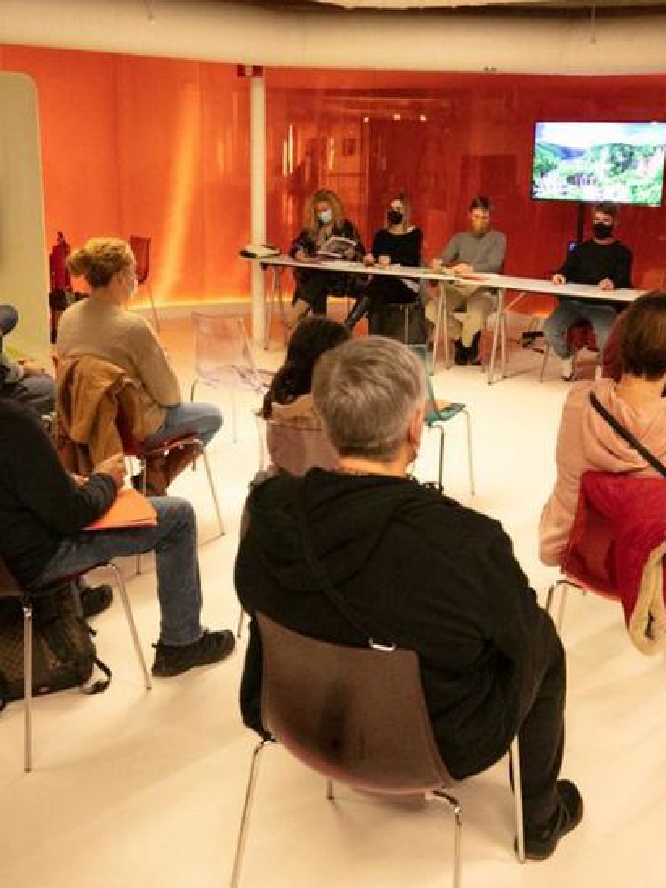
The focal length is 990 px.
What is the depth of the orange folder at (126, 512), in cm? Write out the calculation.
Edges: (87, 528), (157, 522)
Real size ≈ 20.4 cm
Size in pixels = √((157 − 87)² + (528 − 522)²) = 70 px
Depth = focal length × real size / size in pixels = 990 × 20.4 / 70 = 288.5 cm
